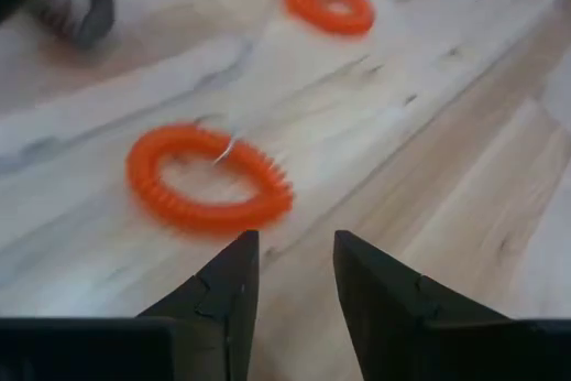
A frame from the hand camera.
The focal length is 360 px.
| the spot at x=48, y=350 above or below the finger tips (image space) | Below. |
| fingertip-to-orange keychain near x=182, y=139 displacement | 4.2 centimetres to the left / 2.6 centimetres up / 3.6 centimetres forward. |
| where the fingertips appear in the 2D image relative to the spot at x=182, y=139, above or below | Below. |
